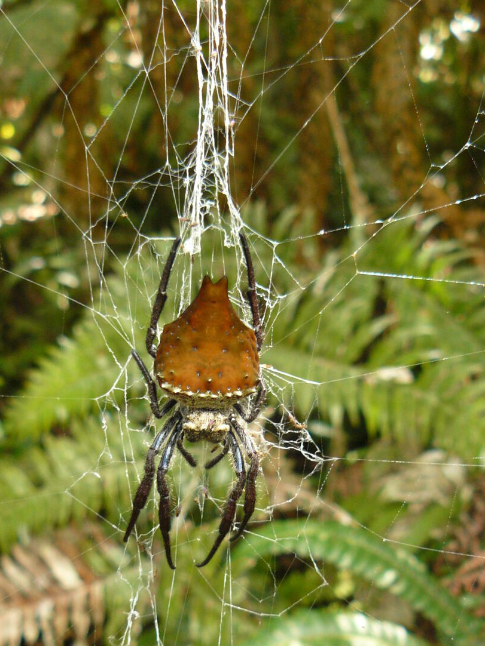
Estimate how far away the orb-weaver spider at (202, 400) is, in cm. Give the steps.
Edges: (180, 239), (166, 558)
Actual span ≈ 5.0 cm
Span in the image = √((180 - 166)² + (558 - 239)²) = 319 px
Focal length ≈ 890 px
Distance from the camera = focal length × actual span / span in the image = 890 × 5.0 / 319 = 13.9 cm
